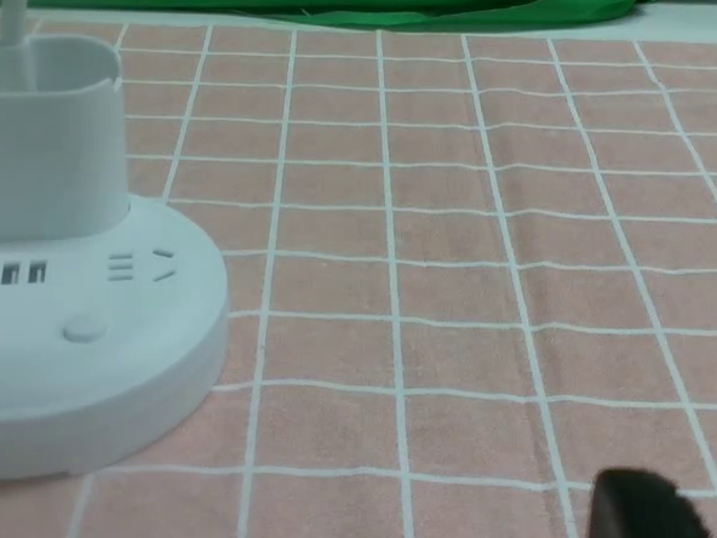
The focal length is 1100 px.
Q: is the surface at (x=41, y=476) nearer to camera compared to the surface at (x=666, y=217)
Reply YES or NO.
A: YES.
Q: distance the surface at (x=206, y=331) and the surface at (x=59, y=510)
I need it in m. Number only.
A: 0.071
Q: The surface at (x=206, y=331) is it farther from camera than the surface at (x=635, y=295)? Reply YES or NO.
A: NO.
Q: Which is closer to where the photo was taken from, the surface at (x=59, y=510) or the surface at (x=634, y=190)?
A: surface at (x=59, y=510)
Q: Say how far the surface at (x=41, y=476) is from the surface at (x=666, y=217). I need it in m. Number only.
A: 0.282
